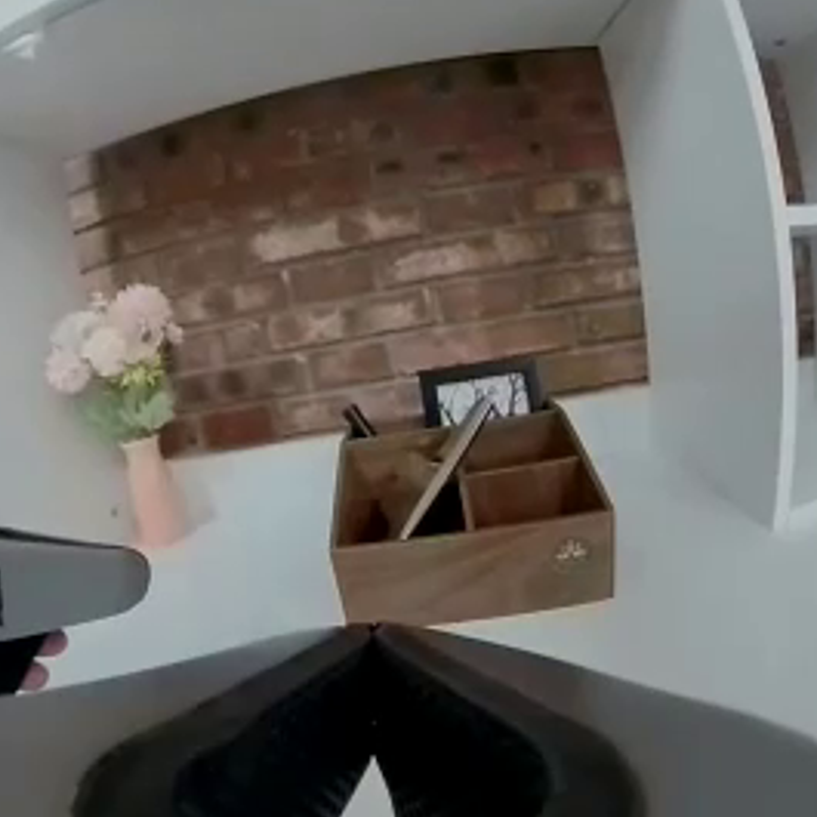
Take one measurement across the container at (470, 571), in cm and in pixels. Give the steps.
Physical size ≈ 14.0 cm
Opposite edges: (456, 427), (484, 619)
Size in pixels = √((484 - 456)² + (619 - 427)²) = 194 px
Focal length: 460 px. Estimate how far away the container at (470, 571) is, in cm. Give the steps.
Distance from the camera = focal length · physical size / size in pixels = 460 · 14.0 / 194 = 33.2 cm
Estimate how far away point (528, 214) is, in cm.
57.3
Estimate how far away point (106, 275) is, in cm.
62.6
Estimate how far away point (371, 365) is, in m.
0.627
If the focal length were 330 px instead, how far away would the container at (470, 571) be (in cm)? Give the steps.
Distance from the camera = focal length · physical size / size in pixels = 330 · 14.0 / 194 = 23.8 cm
